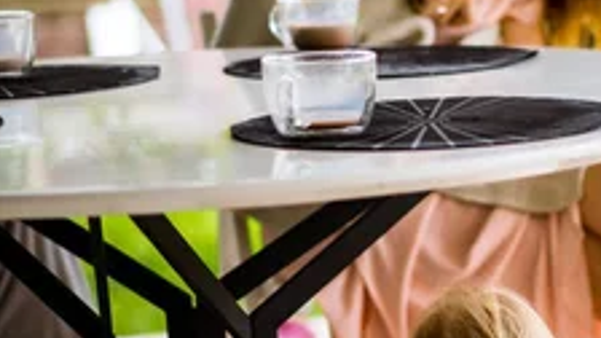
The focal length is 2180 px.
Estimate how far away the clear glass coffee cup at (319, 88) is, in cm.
187.9
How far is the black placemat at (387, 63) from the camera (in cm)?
247.5
